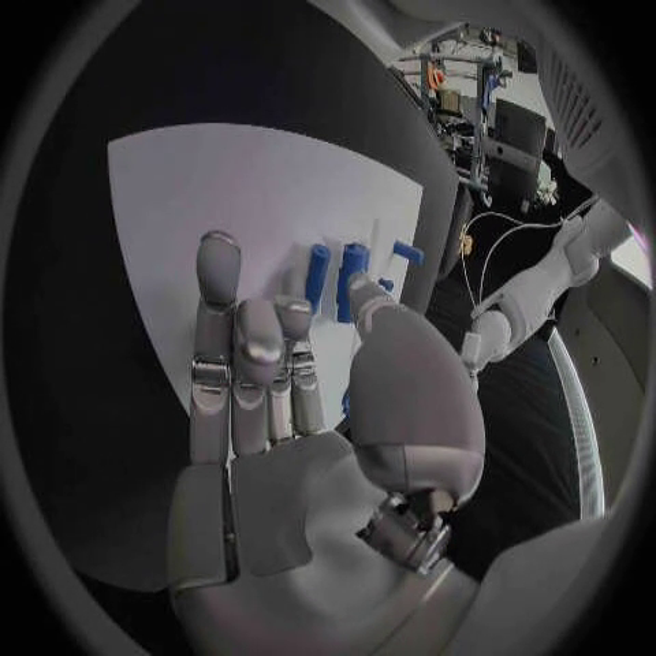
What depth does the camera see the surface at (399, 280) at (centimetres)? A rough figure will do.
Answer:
32 centimetres or so.
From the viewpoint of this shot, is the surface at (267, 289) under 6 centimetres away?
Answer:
No.
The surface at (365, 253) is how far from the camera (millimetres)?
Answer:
About 150 millimetres.
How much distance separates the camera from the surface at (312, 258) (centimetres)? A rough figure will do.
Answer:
Around 14 centimetres.
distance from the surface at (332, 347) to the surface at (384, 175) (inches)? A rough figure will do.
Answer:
Around 7 inches.
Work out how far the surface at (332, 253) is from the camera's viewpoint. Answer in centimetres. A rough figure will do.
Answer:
Estimated at 17 centimetres.
